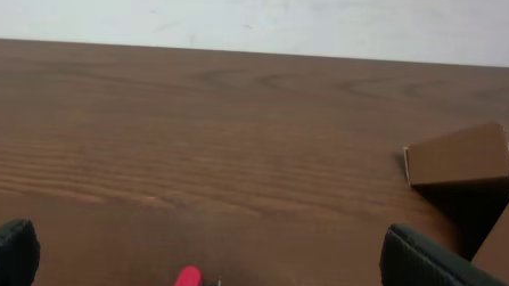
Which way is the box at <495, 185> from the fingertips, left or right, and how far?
Roughly 21.3 cm to the right for the box at <495, 185>.
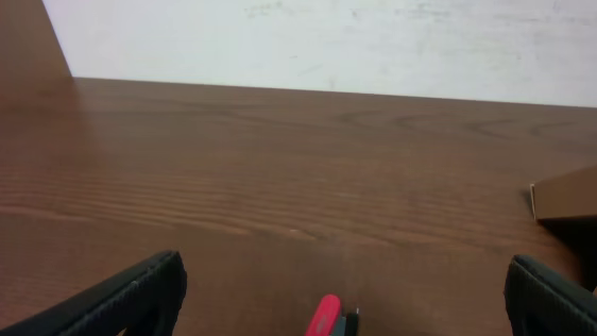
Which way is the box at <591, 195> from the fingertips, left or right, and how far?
Roughly 20.4 cm to the right for the box at <591, 195>.
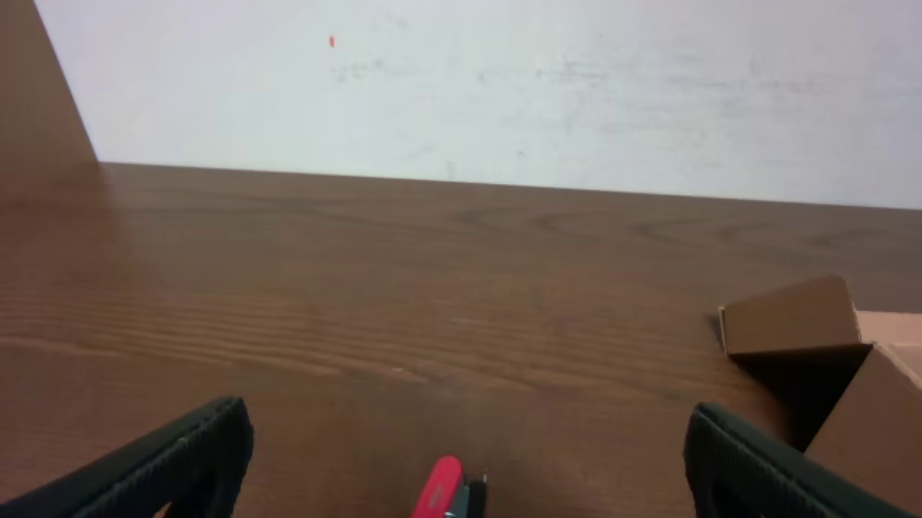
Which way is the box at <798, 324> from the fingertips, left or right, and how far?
Roughly 20.3 cm to the right for the box at <798, 324>.
